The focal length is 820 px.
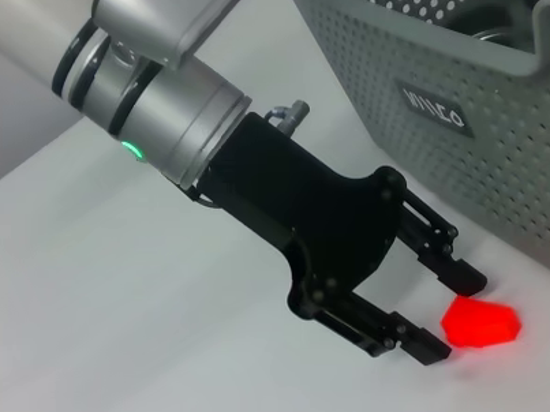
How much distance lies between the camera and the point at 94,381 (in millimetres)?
543

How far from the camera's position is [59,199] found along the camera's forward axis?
2.442 ft

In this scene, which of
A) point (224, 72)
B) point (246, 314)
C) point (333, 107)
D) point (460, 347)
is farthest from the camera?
point (224, 72)

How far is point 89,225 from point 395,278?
30.8 centimetres

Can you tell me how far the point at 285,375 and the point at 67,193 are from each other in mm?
359

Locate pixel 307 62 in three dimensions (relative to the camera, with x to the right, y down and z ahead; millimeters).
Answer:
(27, -120, 696)

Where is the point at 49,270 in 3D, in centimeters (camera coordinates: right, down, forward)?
(-18.4, 5.3, 66.7)

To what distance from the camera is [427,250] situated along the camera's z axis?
42.7cm

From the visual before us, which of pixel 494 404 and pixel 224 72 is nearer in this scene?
pixel 494 404

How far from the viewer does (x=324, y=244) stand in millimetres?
369

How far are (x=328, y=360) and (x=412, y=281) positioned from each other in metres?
0.065

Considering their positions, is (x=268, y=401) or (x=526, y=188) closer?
(x=526, y=188)

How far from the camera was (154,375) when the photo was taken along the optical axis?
1.697 ft

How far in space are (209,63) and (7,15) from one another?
0.437m

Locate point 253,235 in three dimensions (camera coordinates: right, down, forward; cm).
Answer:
(-1.5, 2.0, 56.7)

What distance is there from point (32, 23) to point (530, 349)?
274 mm

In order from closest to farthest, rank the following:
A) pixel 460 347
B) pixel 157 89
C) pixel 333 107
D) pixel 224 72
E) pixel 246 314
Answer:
pixel 157 89 < pixel 460 347 < pixel 246 314 < pixel 333 107 < pixel 224 72

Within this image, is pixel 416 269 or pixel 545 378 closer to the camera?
pixel 545 378

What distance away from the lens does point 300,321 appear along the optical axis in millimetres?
488

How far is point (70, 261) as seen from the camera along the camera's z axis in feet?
2.170

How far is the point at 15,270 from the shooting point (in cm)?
69.5

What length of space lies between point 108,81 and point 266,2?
0.485 m

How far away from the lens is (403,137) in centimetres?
47.6
